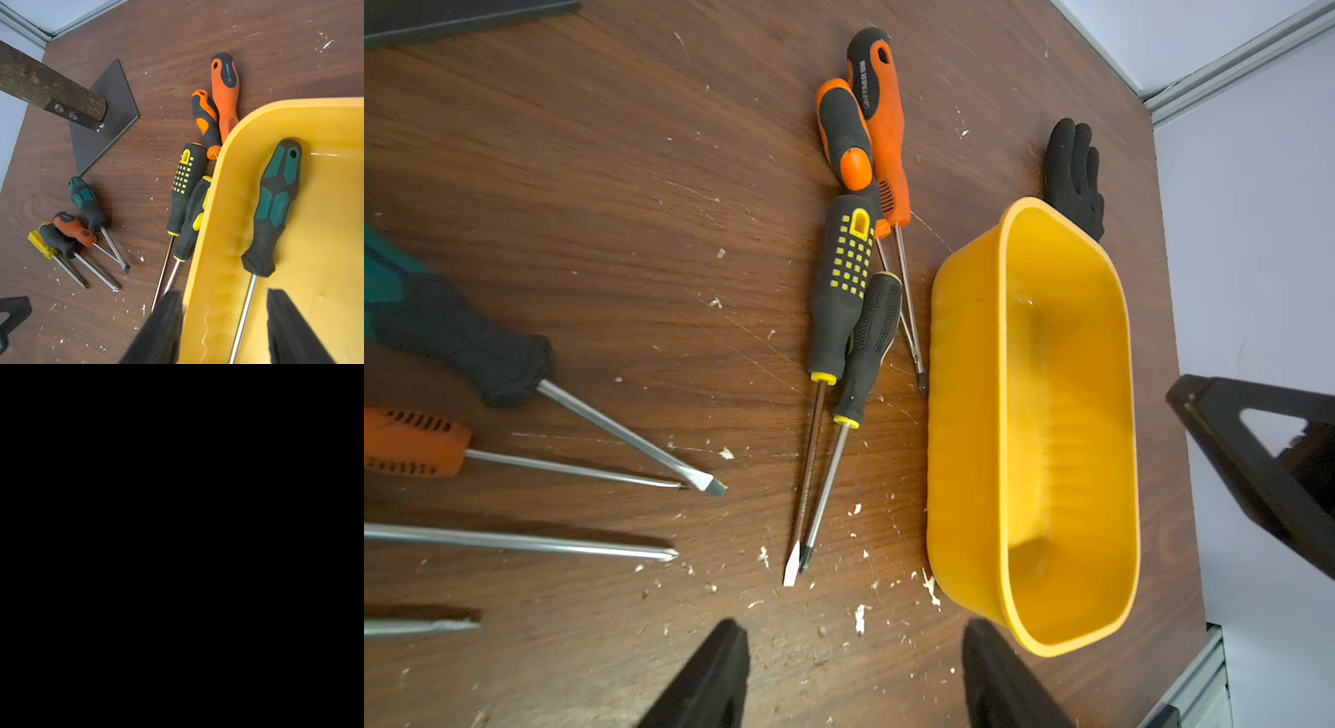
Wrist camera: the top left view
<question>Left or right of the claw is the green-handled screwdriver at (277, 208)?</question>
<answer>Right</answer>
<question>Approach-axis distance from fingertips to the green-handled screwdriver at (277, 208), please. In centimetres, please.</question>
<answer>9.5 centimetres</answer>
